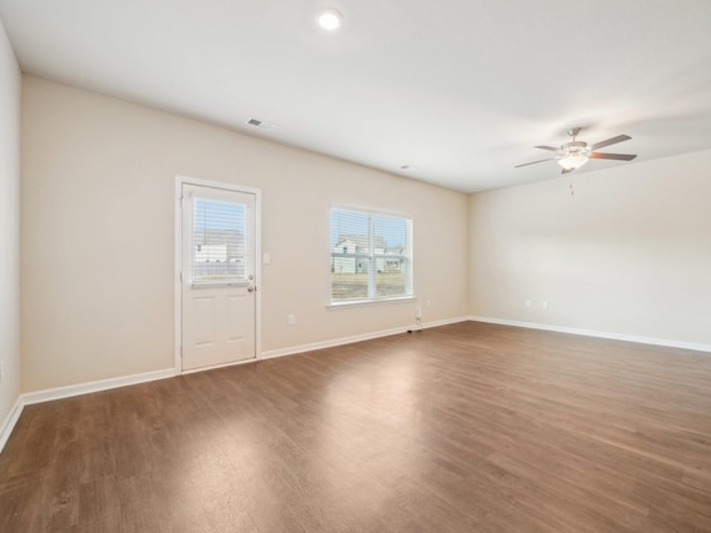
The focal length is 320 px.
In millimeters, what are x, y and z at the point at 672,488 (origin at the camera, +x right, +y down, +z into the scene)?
(1677, 1173, 1640)

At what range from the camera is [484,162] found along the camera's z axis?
16.3 ft

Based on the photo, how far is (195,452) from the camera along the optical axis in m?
2.06

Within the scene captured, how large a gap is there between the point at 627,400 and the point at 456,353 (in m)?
1.87

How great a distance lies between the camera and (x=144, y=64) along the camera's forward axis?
8.74 feet

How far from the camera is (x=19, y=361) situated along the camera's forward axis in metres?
2.76

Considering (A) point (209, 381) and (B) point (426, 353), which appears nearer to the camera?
(A) point (209, 381)

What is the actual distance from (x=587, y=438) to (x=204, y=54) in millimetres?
3968

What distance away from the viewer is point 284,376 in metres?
3.46

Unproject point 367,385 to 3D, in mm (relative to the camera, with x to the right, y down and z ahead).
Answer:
(132, 1192, 3207)

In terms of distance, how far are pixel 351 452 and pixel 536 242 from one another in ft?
18.5

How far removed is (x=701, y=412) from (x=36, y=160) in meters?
5.96

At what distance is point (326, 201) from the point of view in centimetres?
476

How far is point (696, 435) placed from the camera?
2.17 m

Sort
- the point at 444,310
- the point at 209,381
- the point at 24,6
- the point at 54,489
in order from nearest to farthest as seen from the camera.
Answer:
the point at 54,489
the point at 24,6
the point at 209,381
the point at 444,310

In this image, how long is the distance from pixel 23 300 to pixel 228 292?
1.69 metres

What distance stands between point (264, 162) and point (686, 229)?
6023mm

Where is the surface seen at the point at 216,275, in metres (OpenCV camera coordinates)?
(-1.62, 0.10, 3.79)

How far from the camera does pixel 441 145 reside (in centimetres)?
430

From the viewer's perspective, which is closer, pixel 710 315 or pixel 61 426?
pixel 61 426

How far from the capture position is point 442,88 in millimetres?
2899

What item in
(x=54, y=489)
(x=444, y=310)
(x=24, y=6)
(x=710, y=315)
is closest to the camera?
(x=54, y=489)

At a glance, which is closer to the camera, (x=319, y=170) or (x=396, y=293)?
(x=319, y=170)
